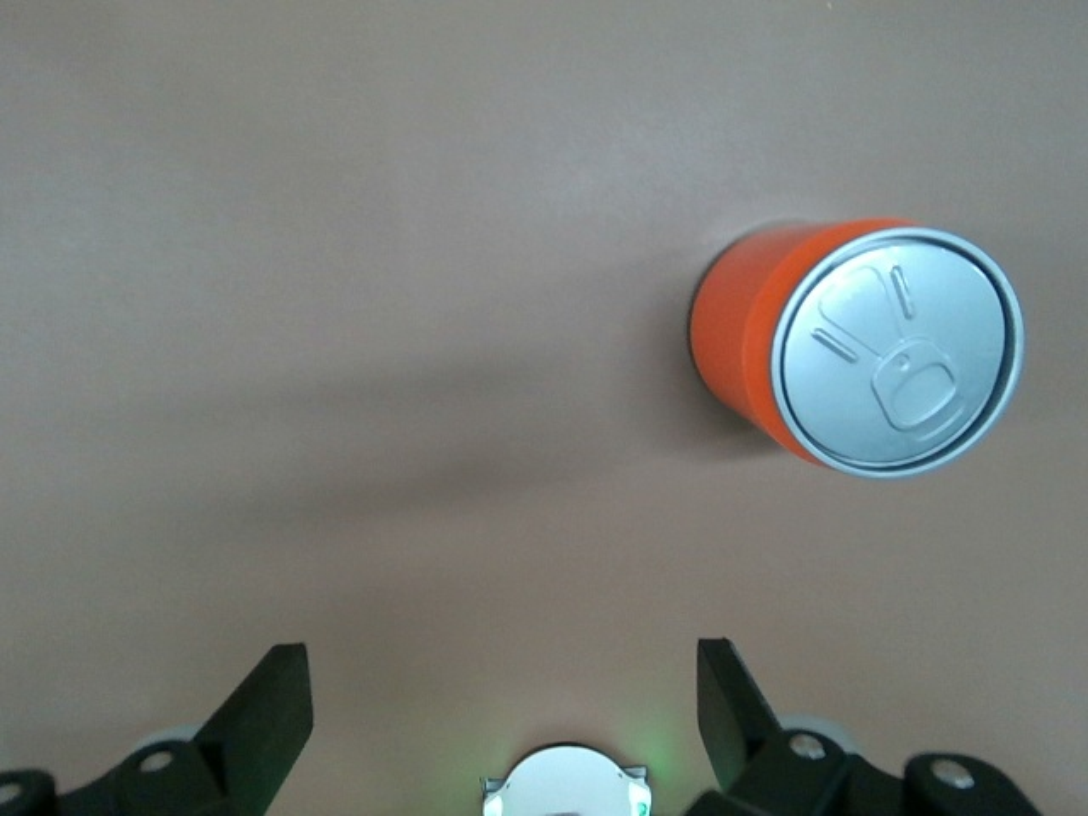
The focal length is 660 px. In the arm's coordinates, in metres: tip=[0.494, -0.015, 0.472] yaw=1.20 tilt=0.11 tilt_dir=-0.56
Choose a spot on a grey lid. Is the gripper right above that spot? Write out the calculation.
Grey lid: at (896, 357)
Going straight down, the gripper lands at: (541, 363)
Offset right in the picture ≈ 0.235 m
Offset up in the picture ≈ 0.032 m
Picture right, in the arm's axes = (cos(yaw), sin(yaw)) = (cos(1.20), sin(1.20)) = (0.362, 0.932)
Picture up, in the arm's axes = (-sin(yaw), cos(yaw)) = (-0.932, 0.362)
Move = offset right * picture right + offset up * picture up = 0.235 * (0.362, 0.932) + 0.032 * (-0.932, 0.362) = (0.055, 0.231) m
New position = tip + move = (0.494, -0.015) + (0.055, 0.231) = (0.549, 0.216) m
Distance to move = sqrt(0.055^2 + 0.231^2) = 0.237 m
Lined up (within 0.02 m)? 0.237 >= 0.02, so no
